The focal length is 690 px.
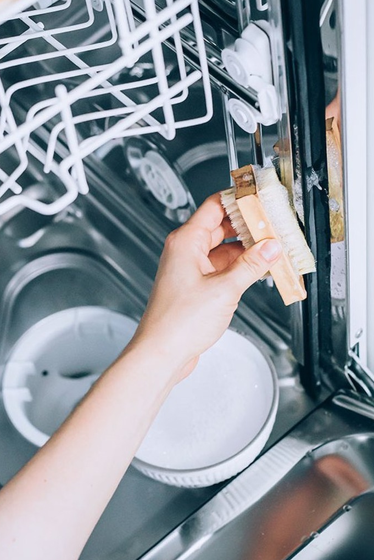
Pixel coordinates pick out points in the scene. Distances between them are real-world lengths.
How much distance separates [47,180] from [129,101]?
52 cm

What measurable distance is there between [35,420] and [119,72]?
1.61 feet

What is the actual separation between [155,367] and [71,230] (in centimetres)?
55

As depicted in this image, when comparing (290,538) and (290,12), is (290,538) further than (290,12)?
Yes

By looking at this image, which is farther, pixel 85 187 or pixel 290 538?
pixel 290 538

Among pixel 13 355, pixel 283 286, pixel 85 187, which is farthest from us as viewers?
pixel 13 355

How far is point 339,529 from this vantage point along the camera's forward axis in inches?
30.4

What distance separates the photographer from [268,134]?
689mm

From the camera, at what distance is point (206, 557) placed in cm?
77

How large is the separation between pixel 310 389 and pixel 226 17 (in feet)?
1.55

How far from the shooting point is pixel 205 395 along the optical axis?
0.90m

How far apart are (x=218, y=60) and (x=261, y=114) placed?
72mm

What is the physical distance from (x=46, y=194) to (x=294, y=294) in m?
0.62

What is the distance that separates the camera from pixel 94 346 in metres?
1.04

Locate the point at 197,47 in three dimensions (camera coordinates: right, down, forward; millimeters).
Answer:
(10, -217, 641)

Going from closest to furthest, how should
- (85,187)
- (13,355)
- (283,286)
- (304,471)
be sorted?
(85,187) → (283,286) → (304,471) → (13,355)

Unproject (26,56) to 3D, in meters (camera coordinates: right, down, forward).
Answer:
(-0.26, -0.36, 1.11)

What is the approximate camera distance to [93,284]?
1.11m

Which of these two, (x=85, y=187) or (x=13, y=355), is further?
(x=13, y=355)

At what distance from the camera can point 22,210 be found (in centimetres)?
117

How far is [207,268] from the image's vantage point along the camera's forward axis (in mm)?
726

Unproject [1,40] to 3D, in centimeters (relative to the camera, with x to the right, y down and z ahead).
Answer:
(-18, -24, 68)

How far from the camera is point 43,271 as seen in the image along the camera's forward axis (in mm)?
1127
